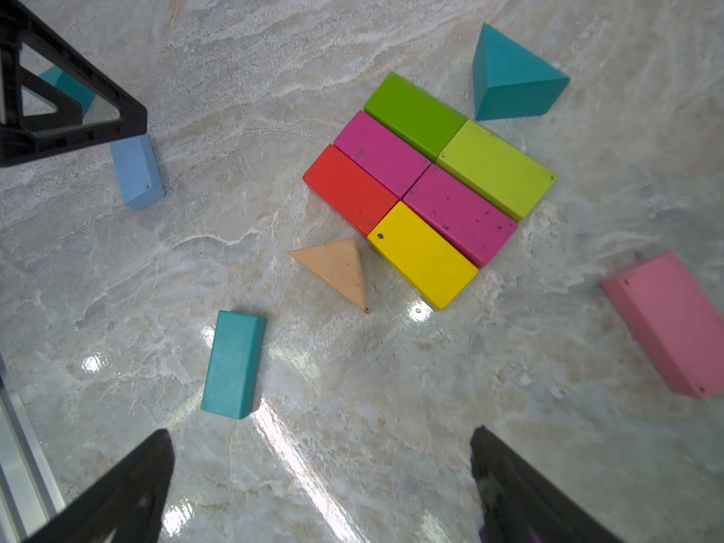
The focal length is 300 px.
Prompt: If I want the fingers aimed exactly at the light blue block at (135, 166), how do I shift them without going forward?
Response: Approximately 15.2cm to the left and 5.0cm up.

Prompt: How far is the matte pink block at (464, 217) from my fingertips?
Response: Around 14.1cm to the matte pink block at (464, 217).

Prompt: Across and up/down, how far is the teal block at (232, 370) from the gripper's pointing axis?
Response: Move the gripper 6.2cm to the left and 5.2cm down.

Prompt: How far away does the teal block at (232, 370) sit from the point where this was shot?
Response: About 19.6cm from the camera.

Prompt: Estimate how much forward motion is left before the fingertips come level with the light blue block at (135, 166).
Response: 18.5cm more.

